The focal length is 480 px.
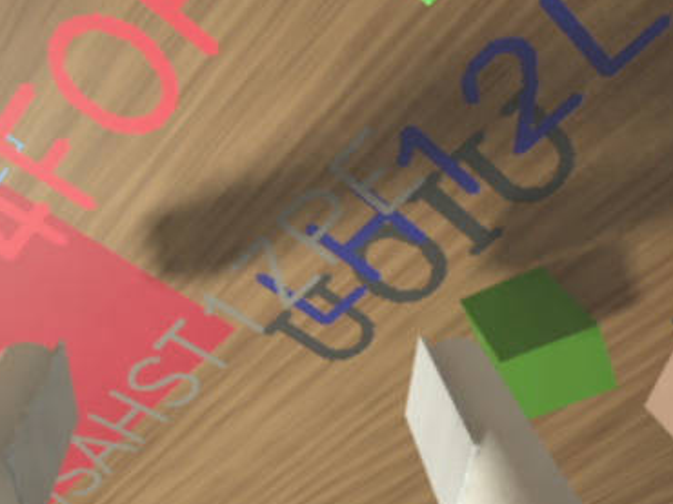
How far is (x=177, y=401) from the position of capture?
6.36 inches

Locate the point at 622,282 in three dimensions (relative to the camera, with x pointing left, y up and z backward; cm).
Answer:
(-8.4, -0.7, -16.6)

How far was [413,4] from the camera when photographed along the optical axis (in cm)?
10.7

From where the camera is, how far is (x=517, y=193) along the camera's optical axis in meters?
0.141

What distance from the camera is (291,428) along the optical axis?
0.178 metres

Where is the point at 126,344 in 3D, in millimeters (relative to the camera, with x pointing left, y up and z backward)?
(66, -29, -145)

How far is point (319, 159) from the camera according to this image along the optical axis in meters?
0.123

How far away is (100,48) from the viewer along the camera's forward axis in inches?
3.80

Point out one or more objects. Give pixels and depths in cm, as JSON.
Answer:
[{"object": "block", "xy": [539, 342], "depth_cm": 13.8}]

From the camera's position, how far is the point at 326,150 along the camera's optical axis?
0.122 metres

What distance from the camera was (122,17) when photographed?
0.094 m
